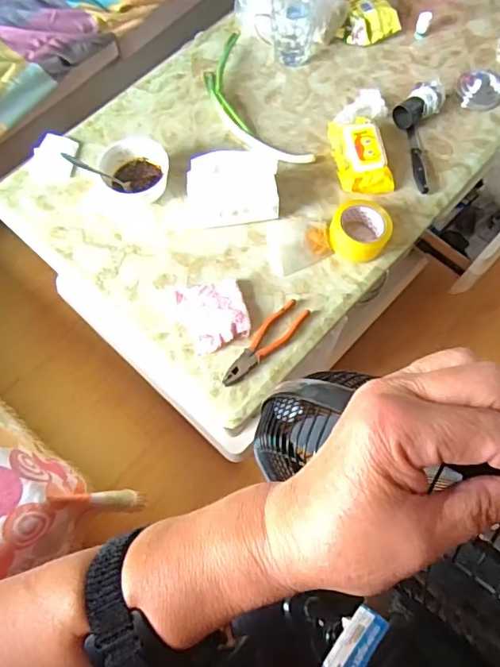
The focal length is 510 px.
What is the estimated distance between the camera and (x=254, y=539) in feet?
0.74

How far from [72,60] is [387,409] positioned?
1476 millimetres

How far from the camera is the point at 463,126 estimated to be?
3.502 ft

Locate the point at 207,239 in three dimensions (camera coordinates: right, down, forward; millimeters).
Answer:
(-79, -175, 954)

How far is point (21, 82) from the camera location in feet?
4.22

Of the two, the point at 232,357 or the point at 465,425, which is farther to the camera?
the point at 232,357

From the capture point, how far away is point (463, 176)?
101.0cm

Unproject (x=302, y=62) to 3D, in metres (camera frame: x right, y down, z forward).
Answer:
(0.115, -0.589, 1.117)

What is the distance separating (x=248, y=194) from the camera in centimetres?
90.4

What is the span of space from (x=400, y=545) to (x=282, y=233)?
2.602ft

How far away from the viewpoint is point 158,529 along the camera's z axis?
0.846 feet

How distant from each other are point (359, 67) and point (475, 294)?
26.01 inches

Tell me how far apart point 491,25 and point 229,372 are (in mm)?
1029

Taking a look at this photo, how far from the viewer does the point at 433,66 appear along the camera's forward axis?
1.13 meters

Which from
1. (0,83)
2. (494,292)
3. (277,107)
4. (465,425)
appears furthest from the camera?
(494,292)

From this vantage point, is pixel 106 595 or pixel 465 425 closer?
pixel 465 425

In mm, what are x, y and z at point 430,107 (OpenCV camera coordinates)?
(362, -452, 1029)

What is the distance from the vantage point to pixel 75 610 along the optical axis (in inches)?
9.44

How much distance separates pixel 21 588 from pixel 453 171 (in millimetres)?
1016

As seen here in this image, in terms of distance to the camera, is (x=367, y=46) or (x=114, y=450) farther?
(x=114, y=450)

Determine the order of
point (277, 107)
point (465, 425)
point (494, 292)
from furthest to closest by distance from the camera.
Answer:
point (494, 292)
point (277, 107)
point (465, 425)

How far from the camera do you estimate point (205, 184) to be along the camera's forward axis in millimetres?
906

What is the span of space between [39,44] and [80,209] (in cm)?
62.7
